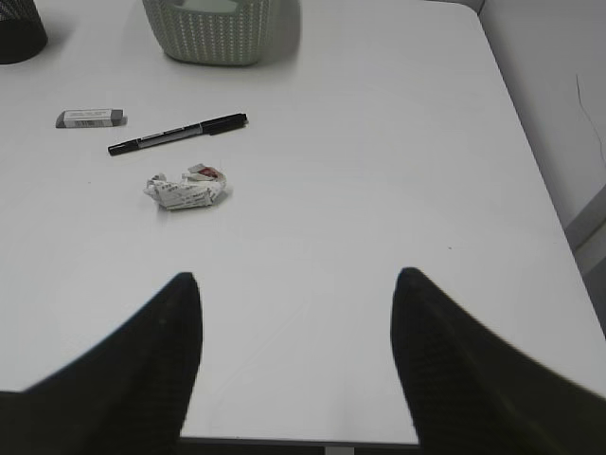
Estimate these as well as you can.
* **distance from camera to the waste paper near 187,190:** 15.7 in
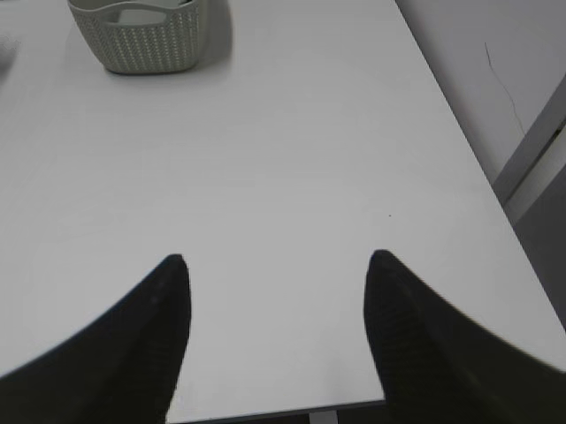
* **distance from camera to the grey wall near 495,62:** 18.0 in
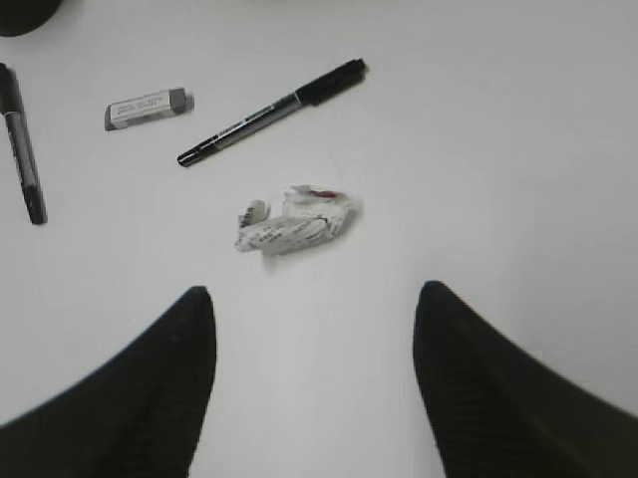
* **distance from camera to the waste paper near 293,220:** 11.2 in
